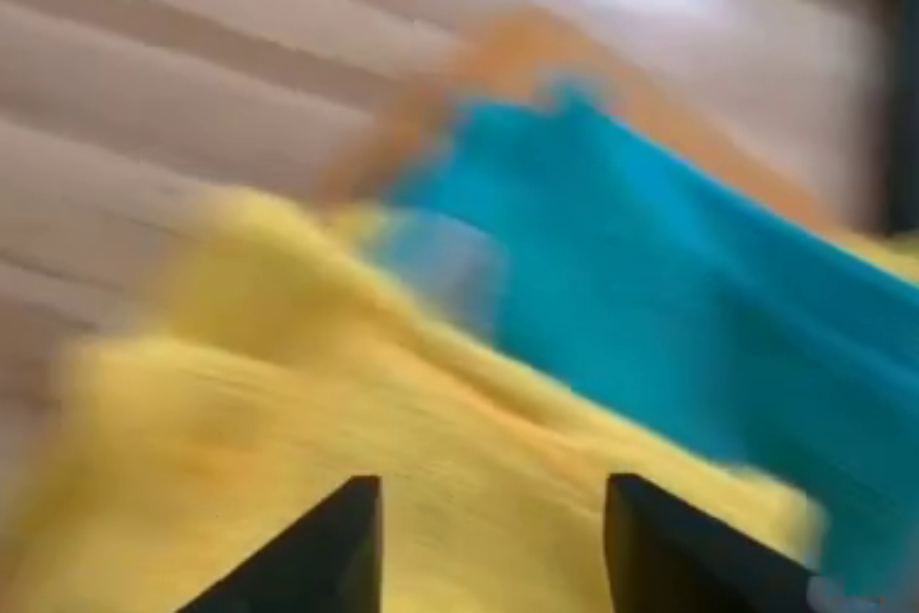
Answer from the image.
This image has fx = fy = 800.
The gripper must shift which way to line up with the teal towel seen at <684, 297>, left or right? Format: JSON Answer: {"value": "right"}
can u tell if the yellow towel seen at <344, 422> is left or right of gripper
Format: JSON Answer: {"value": "left"}
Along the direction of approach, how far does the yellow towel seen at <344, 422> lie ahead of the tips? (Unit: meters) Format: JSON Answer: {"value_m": 0.056}
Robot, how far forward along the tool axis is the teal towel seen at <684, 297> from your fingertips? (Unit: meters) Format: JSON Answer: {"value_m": 0.101}
